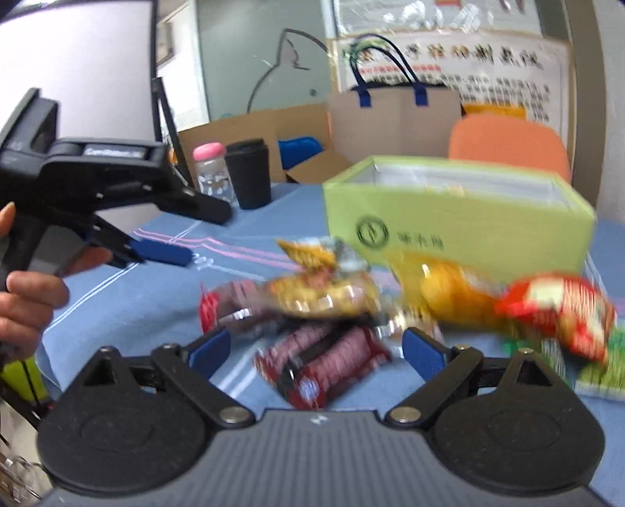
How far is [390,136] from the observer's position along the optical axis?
2.757 ft

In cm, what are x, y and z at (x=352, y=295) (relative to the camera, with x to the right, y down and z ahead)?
(2.1, 2.4, 20.1)

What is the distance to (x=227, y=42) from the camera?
1.186 meters

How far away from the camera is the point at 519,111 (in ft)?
2.509

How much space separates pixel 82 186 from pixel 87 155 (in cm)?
2.3

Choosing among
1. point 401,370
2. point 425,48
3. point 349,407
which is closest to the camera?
point 349,407

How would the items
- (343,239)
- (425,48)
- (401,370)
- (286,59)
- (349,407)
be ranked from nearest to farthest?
(349,407), (401,370), (343,239), (425,48), (286,59)

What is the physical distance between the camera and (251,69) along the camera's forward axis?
1224mm

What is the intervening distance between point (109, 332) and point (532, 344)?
1.325 ft

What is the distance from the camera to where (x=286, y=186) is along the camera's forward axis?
63.8cm

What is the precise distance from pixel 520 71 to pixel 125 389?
120.2cm

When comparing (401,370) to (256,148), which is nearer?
(401,370)

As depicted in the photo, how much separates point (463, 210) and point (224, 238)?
0.346 m

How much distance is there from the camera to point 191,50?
1296 mm

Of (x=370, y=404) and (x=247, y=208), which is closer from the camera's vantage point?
(x=370, y=404)

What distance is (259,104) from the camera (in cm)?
131.3

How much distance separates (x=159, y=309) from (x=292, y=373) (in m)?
0.208

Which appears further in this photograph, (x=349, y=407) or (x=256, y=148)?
(x=256, y=148)

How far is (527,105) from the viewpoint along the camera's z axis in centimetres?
74.1

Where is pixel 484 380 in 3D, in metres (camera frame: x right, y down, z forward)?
(0.054, 0.040, 0.080)

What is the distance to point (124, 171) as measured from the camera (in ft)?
0.404

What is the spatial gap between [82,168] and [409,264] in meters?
0.240

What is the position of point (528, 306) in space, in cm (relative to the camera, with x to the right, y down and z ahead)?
(14.4, 3.3, 16.4)
